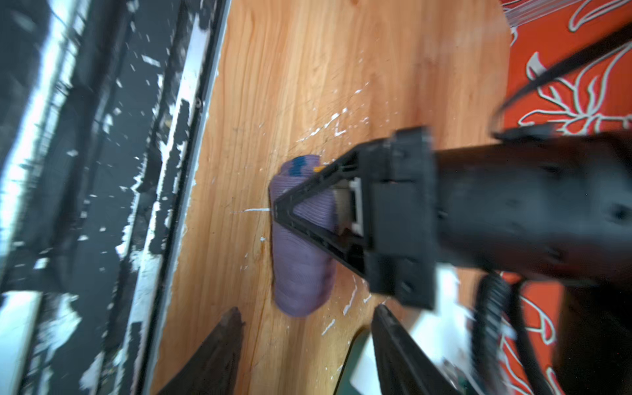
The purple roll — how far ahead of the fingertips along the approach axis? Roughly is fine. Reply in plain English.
Something like 5 cm.

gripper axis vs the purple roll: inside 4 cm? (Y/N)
Y

